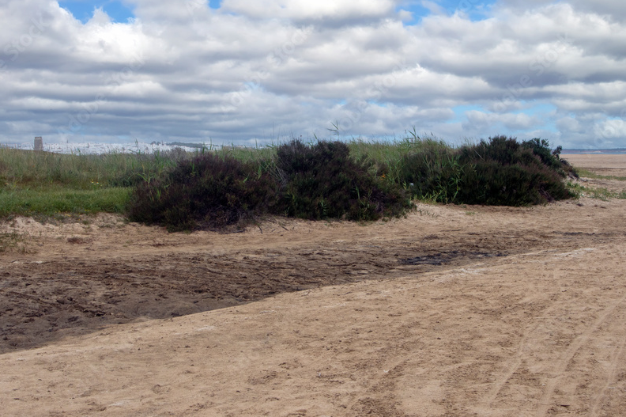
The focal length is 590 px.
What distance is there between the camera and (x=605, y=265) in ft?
27.7

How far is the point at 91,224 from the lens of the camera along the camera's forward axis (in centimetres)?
1120

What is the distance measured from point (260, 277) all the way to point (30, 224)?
16.1ft

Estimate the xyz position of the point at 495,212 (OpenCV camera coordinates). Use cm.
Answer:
(494, 11, 1599)

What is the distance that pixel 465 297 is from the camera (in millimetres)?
6673

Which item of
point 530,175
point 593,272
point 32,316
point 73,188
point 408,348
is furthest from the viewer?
point 530,175

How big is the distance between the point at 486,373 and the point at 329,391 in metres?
1.22

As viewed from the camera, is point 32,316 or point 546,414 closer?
point 546,414

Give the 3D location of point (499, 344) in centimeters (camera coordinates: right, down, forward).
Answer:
(161, 117, 504)

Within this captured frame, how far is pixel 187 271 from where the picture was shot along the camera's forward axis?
842cm

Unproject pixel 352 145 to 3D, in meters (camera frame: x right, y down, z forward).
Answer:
(1.37, -2.17, 20.39)

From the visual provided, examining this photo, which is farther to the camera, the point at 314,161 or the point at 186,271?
the point at 314,161

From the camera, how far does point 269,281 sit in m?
7.92

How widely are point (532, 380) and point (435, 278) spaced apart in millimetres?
3493

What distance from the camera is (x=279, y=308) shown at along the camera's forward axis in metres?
6.35

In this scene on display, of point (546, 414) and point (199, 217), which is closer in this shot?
point (546, 414)

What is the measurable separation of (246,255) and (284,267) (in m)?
1.05

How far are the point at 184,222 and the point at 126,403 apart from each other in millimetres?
8115

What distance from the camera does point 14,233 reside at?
393 inches

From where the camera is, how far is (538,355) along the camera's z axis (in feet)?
15.6

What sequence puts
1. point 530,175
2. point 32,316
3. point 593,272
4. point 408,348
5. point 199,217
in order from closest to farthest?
point 408,348
point 32,316
point 593,272
point 199,217
point 530,175

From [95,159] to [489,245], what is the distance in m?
11.7

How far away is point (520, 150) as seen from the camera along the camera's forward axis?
19.7 m
